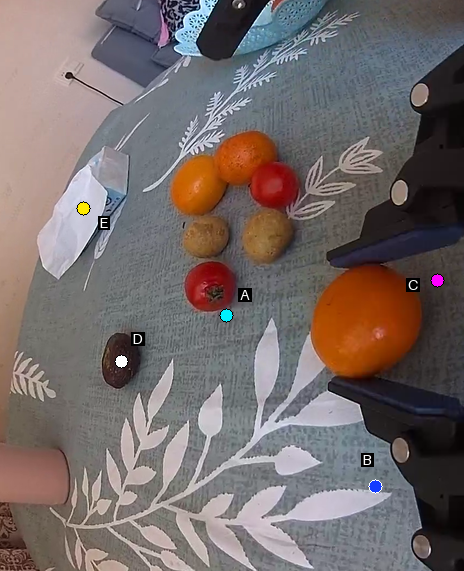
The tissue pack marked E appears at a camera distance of thirteen inches.
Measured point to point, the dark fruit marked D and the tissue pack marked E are eight inches apart.
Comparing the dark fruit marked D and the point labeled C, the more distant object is the dark fruit marked D.
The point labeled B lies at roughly four inches from the camera.
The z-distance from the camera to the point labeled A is eight inches.
